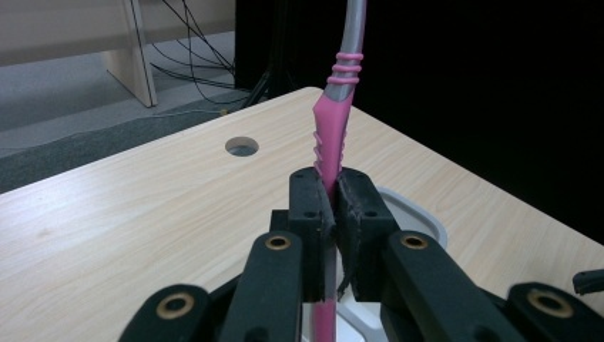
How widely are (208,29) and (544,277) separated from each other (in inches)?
66.12

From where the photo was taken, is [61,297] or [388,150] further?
[388,150]

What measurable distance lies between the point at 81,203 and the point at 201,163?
143 mm

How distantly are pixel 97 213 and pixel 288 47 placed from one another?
115.1 cm

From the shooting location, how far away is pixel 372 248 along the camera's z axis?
0.248 ft

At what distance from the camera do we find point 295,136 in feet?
1.655

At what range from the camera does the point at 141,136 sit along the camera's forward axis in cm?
141.1

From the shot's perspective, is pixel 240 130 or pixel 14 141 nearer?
pixel 240 130

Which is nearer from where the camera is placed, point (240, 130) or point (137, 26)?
point (240, 130)

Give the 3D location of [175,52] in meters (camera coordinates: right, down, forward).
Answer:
(-0.787, -0.748, 1.940)

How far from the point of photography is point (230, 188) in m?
0.394

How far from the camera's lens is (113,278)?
0.285 m

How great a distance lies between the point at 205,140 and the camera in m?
0.461

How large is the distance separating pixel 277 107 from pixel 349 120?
133mm

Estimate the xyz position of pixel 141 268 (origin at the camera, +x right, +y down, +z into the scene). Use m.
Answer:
(-0.154, 0.095, 0.297)

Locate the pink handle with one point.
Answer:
[331,136]

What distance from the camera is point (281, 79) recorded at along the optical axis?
4.539 feet

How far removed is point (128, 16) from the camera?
128.6 centimetres
